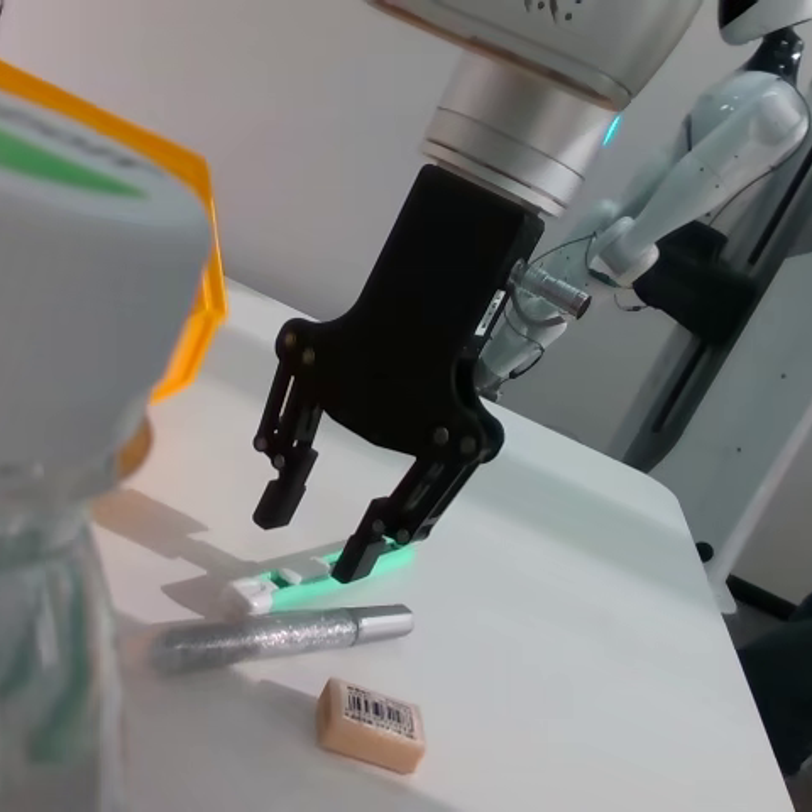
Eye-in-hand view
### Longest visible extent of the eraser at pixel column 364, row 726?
Judging from the image, the eraser at pixel column 364, row 726 is about 35 millimetres long.

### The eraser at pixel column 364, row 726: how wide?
Width-wise, the eraser at pixel column 364, row 726 comes in at 21 millimetres.

